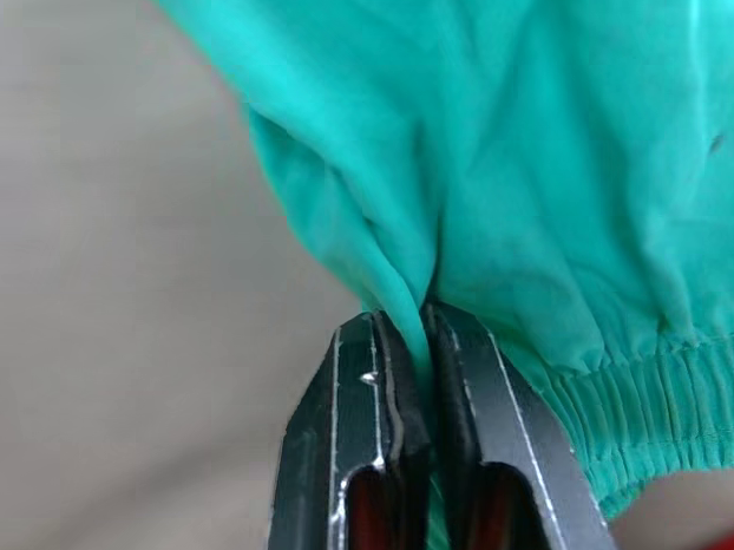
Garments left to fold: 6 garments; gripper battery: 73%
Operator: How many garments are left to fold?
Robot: There are 6 garments left to fold.
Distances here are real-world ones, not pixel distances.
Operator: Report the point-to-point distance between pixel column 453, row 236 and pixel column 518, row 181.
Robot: 17 mm
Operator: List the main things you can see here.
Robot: Teal garment, dark gripper jaws, greyish surface
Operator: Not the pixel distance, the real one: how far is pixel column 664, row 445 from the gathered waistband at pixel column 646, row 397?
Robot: 11 mm
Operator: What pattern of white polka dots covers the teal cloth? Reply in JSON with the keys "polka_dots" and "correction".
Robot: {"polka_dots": false, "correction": "The teal cloth is a plain solid colour, with no white polka dots."}
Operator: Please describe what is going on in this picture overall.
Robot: A dark two-jawed gripper is closed on a fold of teal fabric that has a gathered, ribbed band along one edge. The cloth hangs in soft creases over a plain, blurry greyish surface.
